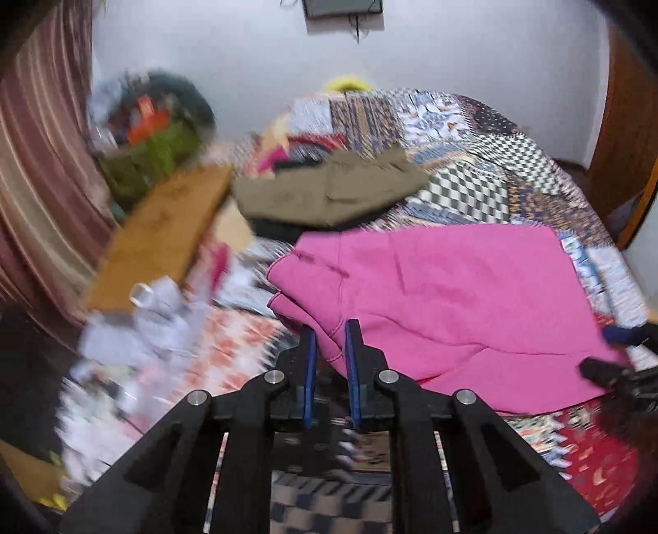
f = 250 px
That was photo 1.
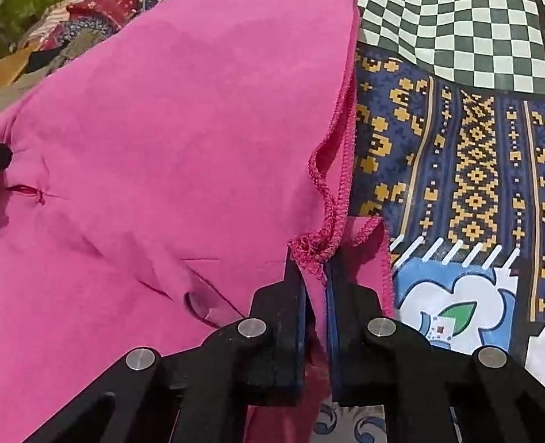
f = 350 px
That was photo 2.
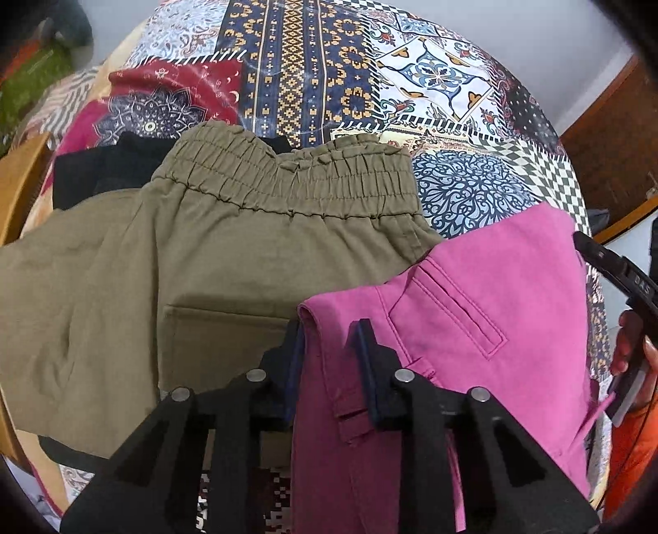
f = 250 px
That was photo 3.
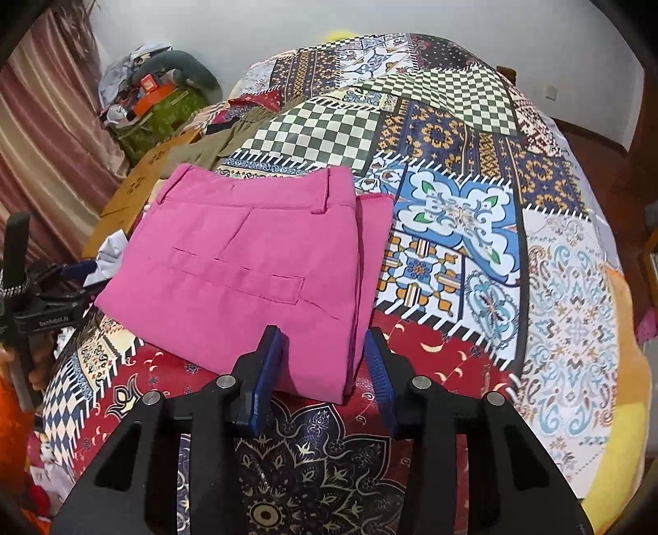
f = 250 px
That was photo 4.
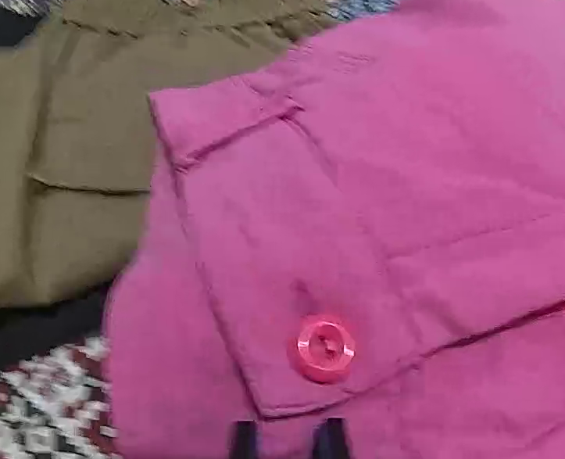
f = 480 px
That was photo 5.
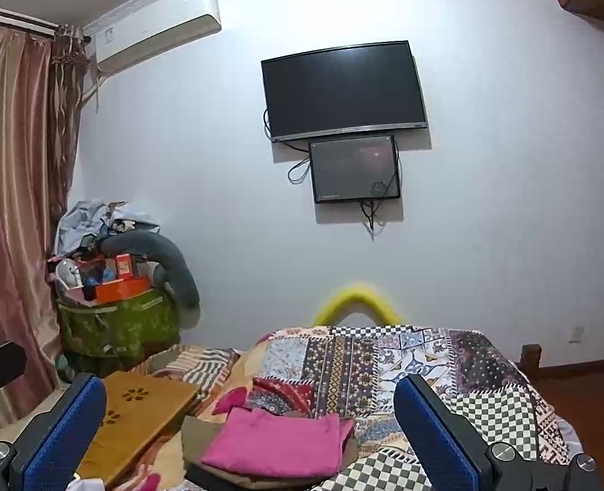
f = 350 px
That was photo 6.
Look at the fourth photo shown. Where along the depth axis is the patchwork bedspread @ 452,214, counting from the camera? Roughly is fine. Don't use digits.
twenty-two centimetres
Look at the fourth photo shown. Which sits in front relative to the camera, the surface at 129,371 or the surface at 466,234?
the surface at 129,371
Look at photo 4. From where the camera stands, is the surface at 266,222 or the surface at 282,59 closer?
the surface at 266,222
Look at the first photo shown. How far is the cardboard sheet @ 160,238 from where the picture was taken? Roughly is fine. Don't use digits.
fifty-one centimetres
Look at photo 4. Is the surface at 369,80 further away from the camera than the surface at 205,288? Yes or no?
yes
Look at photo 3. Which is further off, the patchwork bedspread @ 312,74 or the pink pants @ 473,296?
the patchwork bedspread
